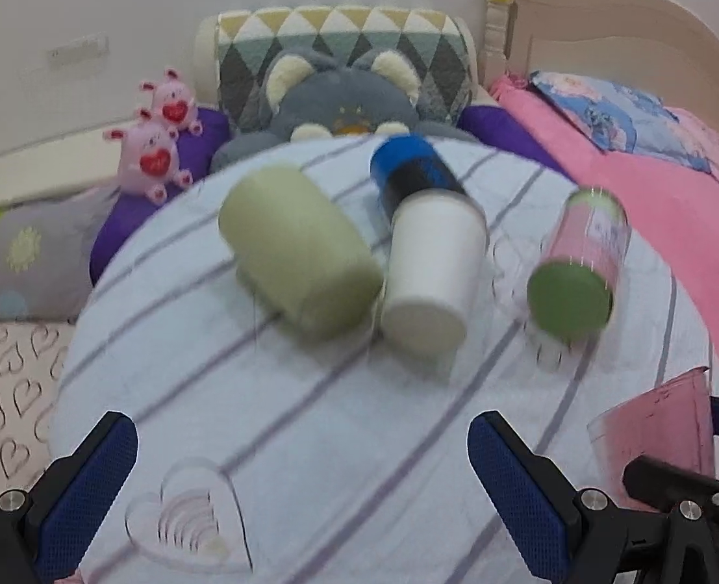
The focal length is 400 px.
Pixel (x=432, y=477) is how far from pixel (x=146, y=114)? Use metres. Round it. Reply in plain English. roughly 0.65 metres
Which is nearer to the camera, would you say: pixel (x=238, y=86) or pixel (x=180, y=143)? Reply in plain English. Pixel (x=180, y=143) is nearer the lens.
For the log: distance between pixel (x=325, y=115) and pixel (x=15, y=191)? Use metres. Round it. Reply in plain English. About 0.94 metres apart.
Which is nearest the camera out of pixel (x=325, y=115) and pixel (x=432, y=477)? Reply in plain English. Pixel (x=432, y=477) is the nearer one.
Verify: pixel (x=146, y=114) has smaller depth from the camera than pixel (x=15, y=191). yes
